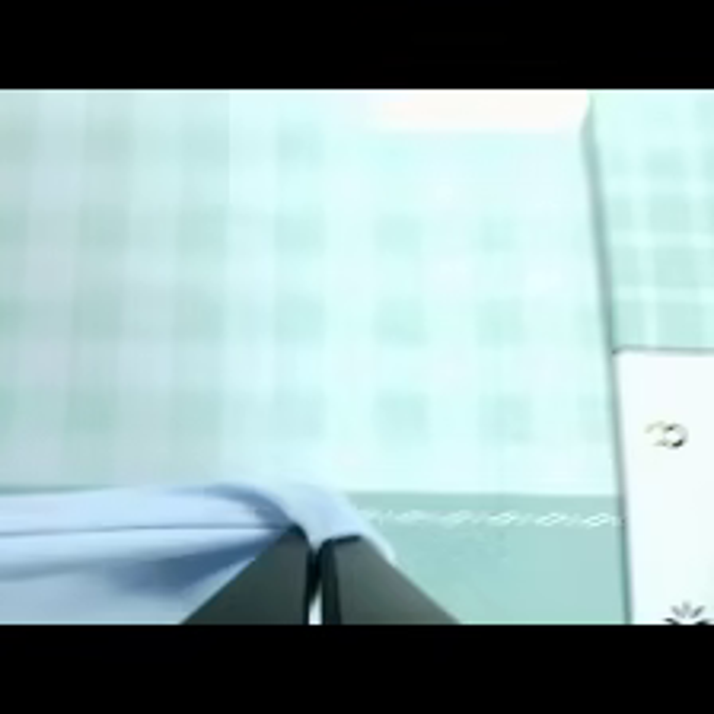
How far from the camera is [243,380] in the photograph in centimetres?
58.7

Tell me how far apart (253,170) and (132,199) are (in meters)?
0.11

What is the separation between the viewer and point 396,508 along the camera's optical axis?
56.9 cm

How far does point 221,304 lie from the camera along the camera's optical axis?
0.60m

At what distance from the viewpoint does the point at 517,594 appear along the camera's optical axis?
21.93 inches

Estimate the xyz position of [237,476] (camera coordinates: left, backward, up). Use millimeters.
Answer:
(57, -571, -62)

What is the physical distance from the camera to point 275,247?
619 mm

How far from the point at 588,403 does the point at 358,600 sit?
0.50 metres

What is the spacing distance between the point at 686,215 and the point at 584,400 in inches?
7.60

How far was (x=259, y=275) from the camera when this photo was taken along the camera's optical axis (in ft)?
2.00

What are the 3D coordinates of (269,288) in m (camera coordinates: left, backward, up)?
(0.034, -0.608, 0.090)

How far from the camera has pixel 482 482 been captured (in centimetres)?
57.6

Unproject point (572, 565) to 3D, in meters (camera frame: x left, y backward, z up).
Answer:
(-0.203, -0.567, -0.131)

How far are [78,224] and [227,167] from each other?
0.14 m

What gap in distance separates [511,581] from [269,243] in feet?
1.10

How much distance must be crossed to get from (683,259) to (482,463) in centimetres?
25.3

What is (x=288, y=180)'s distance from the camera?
2.087 feet

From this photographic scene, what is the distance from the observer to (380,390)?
59.0 cm
